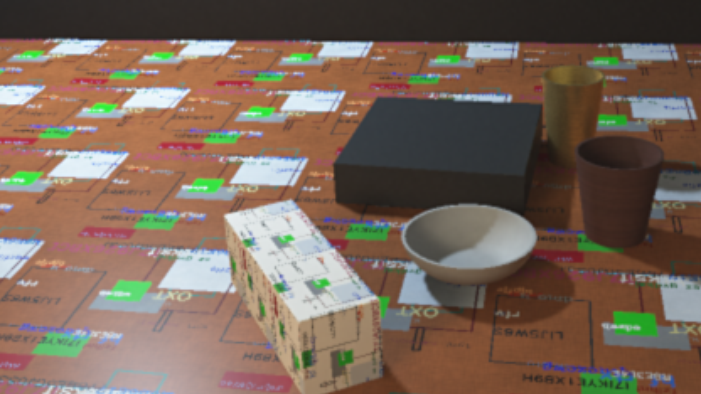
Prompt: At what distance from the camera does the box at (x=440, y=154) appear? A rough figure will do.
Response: 111 centimetres

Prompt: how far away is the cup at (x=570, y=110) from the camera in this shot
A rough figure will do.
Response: 113 centimetres

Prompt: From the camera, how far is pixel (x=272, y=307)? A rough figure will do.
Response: 85 centimetres

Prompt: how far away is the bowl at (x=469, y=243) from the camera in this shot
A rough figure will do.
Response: 101 centimetres

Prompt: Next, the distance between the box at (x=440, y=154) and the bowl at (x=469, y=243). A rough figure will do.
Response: 13 centimetres

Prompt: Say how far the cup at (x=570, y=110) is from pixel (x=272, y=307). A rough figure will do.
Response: 46 centimetres

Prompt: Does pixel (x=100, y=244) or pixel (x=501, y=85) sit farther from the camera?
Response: pixel (x=501, y=85)

